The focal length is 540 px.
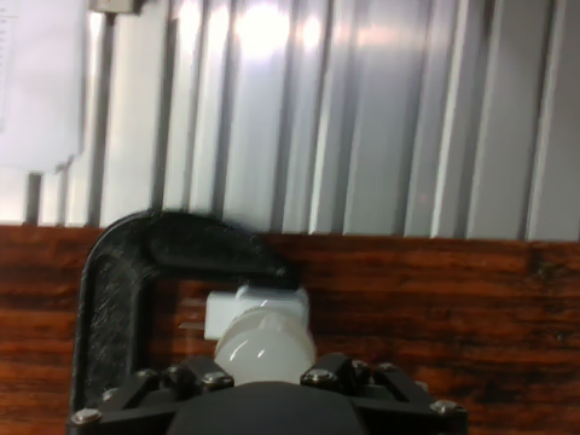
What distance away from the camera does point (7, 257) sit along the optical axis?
13.83 inches

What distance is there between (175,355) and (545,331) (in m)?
0.242

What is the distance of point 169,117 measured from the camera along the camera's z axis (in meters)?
0.350

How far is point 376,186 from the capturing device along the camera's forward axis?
35.6 cm

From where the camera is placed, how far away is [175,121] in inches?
13.78

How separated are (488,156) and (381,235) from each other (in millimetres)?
86

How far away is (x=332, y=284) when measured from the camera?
35.7 cm

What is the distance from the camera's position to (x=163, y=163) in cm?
35.1

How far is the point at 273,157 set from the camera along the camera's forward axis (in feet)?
1.158

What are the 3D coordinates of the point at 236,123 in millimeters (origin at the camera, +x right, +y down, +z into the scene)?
(-35, -61, 351)

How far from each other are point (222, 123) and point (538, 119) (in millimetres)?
203

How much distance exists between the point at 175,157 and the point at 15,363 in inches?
6.71

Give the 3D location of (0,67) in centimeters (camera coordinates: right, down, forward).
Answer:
(-18.3, -9.5, 34.2)

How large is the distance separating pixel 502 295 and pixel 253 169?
0.181 metres

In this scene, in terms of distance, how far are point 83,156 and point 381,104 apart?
19.4cm

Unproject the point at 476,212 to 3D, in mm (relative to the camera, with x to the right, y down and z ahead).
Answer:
(121, -4, 358)

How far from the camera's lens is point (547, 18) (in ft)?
1.151

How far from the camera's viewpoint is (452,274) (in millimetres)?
359
